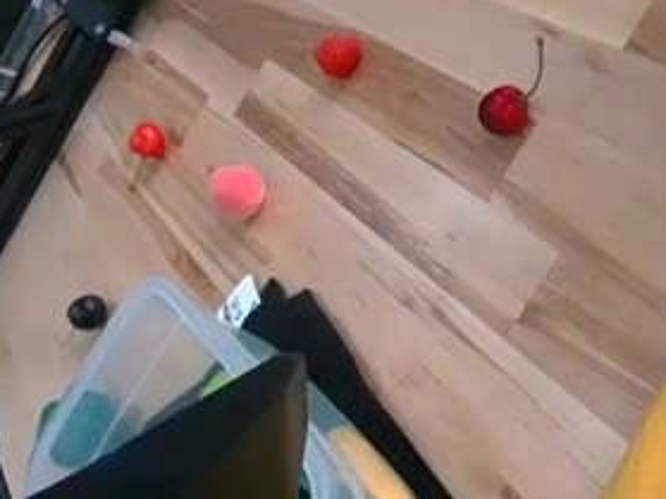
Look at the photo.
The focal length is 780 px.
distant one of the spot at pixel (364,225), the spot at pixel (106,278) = spot at pixel (106,278)
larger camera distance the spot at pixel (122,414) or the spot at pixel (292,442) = spot at pixel (122,414)
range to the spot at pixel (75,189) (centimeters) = 66.5
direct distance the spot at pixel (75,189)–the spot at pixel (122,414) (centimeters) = 31.6
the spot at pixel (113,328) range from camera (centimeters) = 37.2
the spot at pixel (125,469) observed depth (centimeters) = 7.5
